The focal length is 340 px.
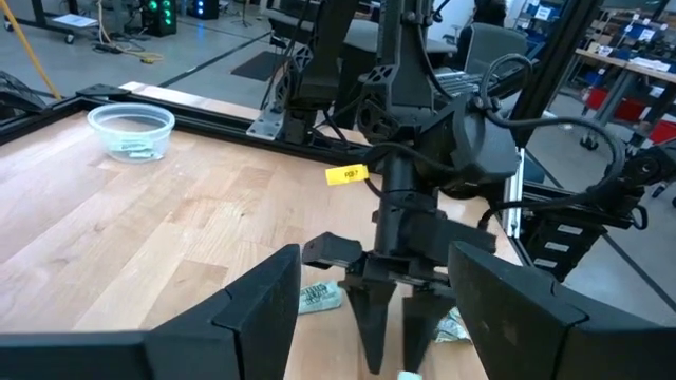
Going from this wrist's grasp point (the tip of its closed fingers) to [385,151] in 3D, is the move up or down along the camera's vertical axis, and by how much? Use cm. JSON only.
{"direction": "up", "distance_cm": 5.8}

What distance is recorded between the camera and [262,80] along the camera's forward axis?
3.431 metres

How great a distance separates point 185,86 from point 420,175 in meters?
3.125

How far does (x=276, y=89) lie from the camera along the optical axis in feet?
1.933

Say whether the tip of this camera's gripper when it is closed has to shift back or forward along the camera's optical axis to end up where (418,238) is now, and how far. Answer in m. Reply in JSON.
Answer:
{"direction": "forward", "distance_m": 0.155}

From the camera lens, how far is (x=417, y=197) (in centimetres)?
29.5

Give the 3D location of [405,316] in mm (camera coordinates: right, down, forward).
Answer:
(60, 114, 318)

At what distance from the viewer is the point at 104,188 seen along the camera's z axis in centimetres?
42.1

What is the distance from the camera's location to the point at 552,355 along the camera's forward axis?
6.2 centimetres

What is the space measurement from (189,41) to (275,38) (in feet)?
12.675

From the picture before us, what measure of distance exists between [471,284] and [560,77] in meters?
0.534

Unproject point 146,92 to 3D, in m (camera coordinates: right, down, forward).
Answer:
(-0.399, -0.208, 0.695)

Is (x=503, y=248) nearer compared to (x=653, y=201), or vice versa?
(x=503, y=248)

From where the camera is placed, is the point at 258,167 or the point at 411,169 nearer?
the point at 411,169

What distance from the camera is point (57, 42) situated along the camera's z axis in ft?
10.808

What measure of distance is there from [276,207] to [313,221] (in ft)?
0.180

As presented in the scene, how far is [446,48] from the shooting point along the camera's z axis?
1.189 m

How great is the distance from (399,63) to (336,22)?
0.633ft

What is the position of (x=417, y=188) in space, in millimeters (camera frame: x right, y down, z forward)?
(67, -5, 297)

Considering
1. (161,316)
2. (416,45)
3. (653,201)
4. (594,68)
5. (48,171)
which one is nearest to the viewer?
(161,316)

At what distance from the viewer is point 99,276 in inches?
12.47

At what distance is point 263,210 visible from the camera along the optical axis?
45.2cm

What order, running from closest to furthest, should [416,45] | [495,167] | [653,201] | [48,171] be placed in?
[495,167]
[416,45]
[48,171]
[653,201]

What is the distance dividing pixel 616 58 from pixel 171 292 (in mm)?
4539

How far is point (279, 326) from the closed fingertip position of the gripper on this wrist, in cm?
4.0

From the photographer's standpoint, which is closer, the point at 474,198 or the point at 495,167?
the point at 495,167

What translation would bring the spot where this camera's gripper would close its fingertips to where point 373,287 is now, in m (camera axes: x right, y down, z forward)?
(0.016, 0.056, 0.163)
